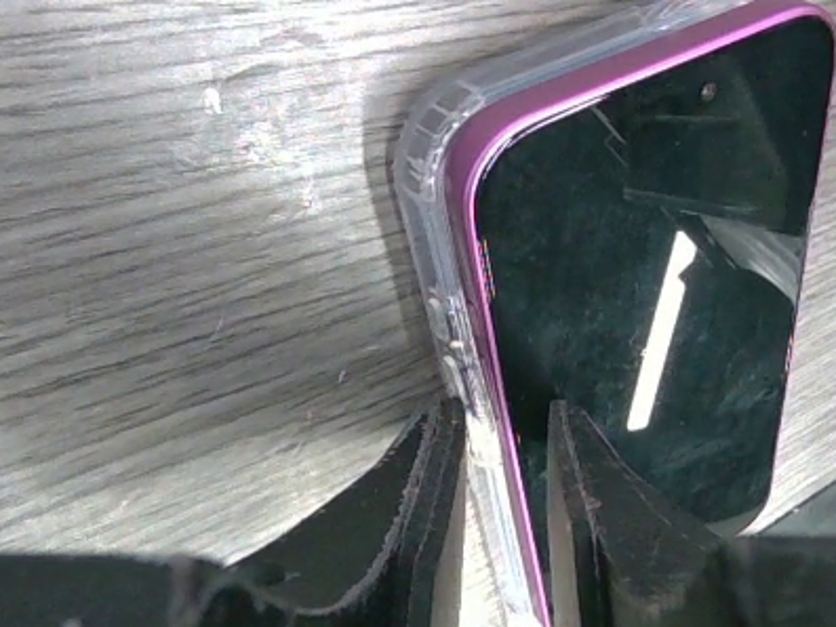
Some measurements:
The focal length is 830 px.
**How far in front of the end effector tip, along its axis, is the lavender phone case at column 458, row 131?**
Close to 1.2 cm.

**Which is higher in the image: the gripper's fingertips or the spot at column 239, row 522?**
In the image, the gripper's fingertips appear higher than the spot at column 239, row 522.

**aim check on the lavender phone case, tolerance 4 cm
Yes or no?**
No.

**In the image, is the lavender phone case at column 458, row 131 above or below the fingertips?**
In the image, the lavender phone case at column 458, row 131 is above the fingertips.

